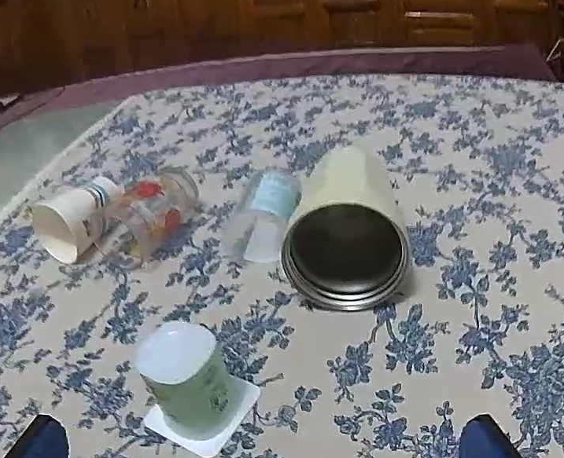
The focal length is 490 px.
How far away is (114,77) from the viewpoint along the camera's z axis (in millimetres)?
1606

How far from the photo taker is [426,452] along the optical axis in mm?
250

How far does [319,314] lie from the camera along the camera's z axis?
359mm

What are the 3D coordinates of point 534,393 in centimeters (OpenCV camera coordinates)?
(16.3, 10.0, 26.7)

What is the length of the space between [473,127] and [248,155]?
0.289m

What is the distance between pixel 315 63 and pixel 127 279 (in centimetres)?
97.3

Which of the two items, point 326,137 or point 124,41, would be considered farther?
point 124,41

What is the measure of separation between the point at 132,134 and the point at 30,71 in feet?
4.566

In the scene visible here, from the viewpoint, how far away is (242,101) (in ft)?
2.490

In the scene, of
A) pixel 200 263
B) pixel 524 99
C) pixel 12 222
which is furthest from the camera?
pixel 524 99

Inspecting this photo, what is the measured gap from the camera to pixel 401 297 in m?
0.357

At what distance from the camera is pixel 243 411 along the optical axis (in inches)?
11.70

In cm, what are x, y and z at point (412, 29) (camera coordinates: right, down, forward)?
(37.5, -58.2, 128.2)

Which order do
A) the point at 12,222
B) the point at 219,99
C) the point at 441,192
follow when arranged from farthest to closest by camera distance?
1. the point at 219,99
2. the point at 12,222
3. the point at 441,192

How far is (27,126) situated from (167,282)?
2.484 feet

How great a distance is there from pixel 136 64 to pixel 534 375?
1.640 metres

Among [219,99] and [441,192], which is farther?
[219,99]

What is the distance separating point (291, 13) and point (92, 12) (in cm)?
76.0

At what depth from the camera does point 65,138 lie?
815 mm

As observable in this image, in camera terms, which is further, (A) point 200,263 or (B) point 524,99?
(B) point 524,99

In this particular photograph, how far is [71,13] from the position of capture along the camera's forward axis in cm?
159.9

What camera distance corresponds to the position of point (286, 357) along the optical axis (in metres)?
0.330

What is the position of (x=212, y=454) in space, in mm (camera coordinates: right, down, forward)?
(-42, 138, 273)
